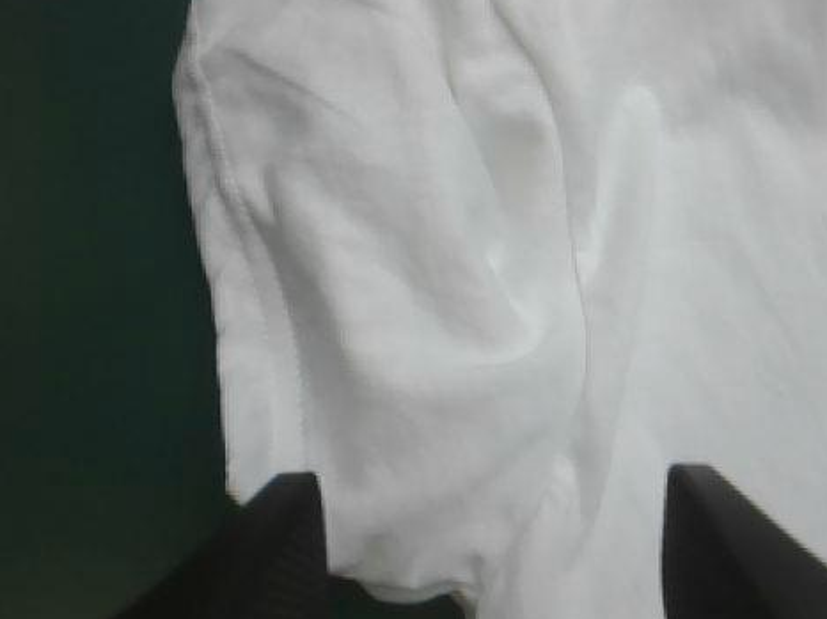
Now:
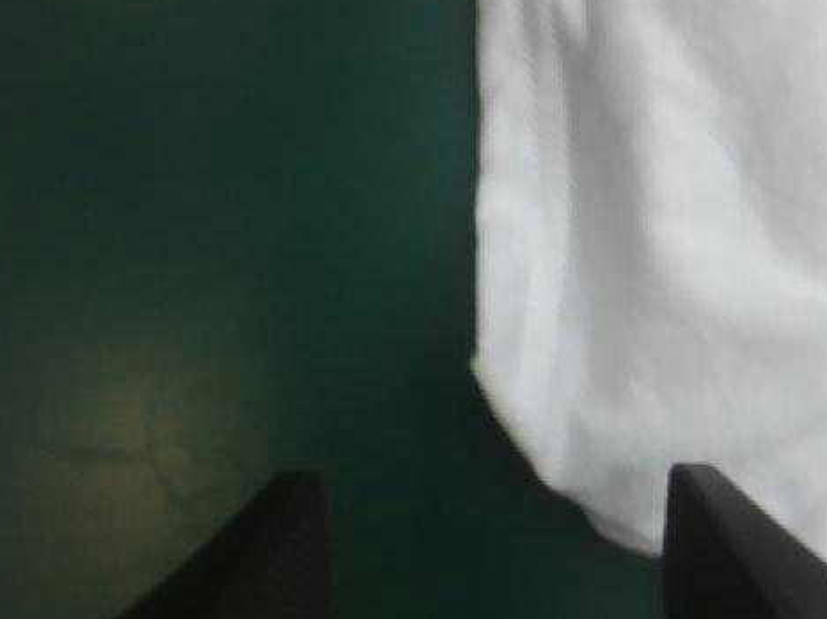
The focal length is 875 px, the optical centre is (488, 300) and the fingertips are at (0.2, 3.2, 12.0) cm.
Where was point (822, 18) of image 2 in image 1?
[433, 169]
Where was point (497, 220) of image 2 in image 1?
[234, 370]
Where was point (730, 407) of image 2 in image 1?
[442, 461]
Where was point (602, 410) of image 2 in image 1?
[349, 493]
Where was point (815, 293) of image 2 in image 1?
[485, 358]
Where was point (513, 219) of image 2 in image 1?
[249, 366]
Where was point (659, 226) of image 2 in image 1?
[354, 341]
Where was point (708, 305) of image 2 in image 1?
[403, 389]
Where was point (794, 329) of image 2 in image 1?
[474, 388]
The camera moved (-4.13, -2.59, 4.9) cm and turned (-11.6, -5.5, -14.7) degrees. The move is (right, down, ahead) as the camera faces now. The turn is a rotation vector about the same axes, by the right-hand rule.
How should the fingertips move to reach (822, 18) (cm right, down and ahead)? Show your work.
Match in image 1: (433, 169)
Lens distortion: small
Corrected for the turn = (433, 169) rotated by (11.6, 5.5, 14.7) degrees = (576, -18)
Parallax in x = 576 - 822 = -246 px
Pixels from centre = 576 - 488 = 88 px
Depth = (focal length * move right - pixels from centre * move ahead) / parallax = (875 * (-4.13) - 88 * 4.9) / (-246) = (-3613.75 - 431.2) / (-246) = -4044.95 / (-246) = 16.4 cm
Right of the camera = (x - centre x) * depth / focal length = (822 - 488) * 16.4 / 875 = 6.3 cm
Down from the camera = (y - centre y) * depth / focal length = (18 - 300) * 16.4 / 875 = -5.3 cm
Offset = (right, down, depth) - fingertips = (6.3, -5.3, 16.4) - (0.2, 3.2, 12.0) = (6.1, -8.5, 4.4) cm
Between the fingers? no
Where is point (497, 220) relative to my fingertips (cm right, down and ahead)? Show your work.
Match in image 1: (234, 370)
Lens distortion: small
Corrected for the turn = (234, 370) rotated by (11.6, 5.5, 14.7) degrees = (333, 139)
Parallax in x = 333 - 497 = -164 px
Pixels from centre = 333 - 488 = -155 px
Depth = (focal length * move right - pixels from centre * move ahead) / parallax = (875 * (-4.13) - (-155) * 4.9) / (-164) = (-3613.75 - (-759.5)) / (-164) = -2854.25 / (-164) = 17.4 cm
Right of the camera = (x - centre x) * depth / focal length = (497 - 488) * 17.4 / 875 = 0.2 cm
Down from the camera = (y - centre y) * depth / focal length = (220 - 300) * 17.4 / 875 = -1.6 cm
Offset = (right, down, depth) - fingertips = (0.2, -1.6, 17.4) - (0.2, 3.2, 12.0) = (0.0, -4.8, 5.4) cm
Between the fingers? no
